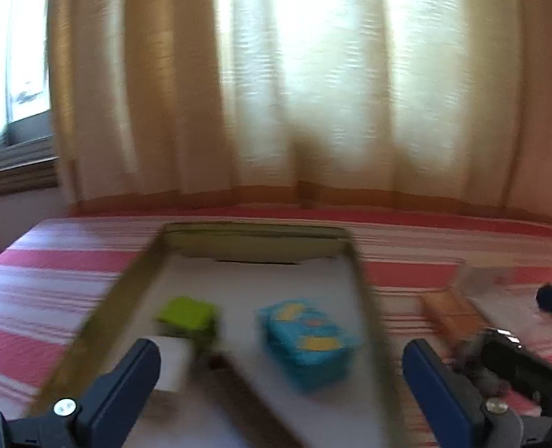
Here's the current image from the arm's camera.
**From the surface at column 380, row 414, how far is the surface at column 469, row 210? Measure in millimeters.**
497 mm.

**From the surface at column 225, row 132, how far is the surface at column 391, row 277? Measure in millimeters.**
309 mm.

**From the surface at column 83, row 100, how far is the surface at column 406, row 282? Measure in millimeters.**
536 mm.

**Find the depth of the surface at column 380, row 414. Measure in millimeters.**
158 mm.

